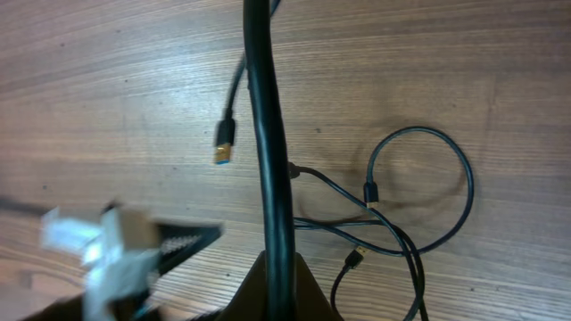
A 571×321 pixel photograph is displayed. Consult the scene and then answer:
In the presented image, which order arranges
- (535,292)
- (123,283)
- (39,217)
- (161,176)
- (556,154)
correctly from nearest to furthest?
1. (123,283)
2. (556,154)
3. (535,292)
4. (161,176)
5. (39,217)

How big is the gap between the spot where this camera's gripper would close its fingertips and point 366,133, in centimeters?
26.6

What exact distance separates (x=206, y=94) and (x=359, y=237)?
0.891ft

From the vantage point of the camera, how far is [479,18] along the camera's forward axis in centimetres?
28.4

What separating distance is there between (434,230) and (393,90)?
6.47 inches

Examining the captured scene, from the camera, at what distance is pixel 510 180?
295 mm

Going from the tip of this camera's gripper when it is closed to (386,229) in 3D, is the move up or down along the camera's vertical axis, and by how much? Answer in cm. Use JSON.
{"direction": "down", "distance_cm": 4.8}

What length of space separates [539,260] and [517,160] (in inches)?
4.23

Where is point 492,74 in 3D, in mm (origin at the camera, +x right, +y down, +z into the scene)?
(211, -86, 287)

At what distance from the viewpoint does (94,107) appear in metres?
0.459

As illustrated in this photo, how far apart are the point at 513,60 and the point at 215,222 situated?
15.65 inches

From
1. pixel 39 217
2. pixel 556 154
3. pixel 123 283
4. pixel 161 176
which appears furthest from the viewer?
pixel 39 217

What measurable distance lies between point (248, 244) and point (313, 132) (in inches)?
7.18

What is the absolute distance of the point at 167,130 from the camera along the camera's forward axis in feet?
1.379

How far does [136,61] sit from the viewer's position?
1.378 ft

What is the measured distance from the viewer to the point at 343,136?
342 mm

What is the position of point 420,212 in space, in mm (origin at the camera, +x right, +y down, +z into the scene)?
(157, 60, 328)

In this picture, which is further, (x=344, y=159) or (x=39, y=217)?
(x=39, y=217)

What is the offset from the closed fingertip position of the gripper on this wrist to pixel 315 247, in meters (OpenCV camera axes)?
(0.043, 0.079, 0.279)

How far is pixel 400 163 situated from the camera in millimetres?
327

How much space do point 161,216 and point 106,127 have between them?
167mm

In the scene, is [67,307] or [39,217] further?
[39,217]

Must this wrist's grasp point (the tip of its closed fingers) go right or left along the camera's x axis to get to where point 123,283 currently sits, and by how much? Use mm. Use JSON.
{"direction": "left", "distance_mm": 106}

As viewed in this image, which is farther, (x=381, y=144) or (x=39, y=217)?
(x=39, y=217)

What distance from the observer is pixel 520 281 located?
1.003 ft

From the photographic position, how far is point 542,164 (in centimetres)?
28.5

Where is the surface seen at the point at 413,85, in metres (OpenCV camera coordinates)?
(0.141, -0.081, 0.311)
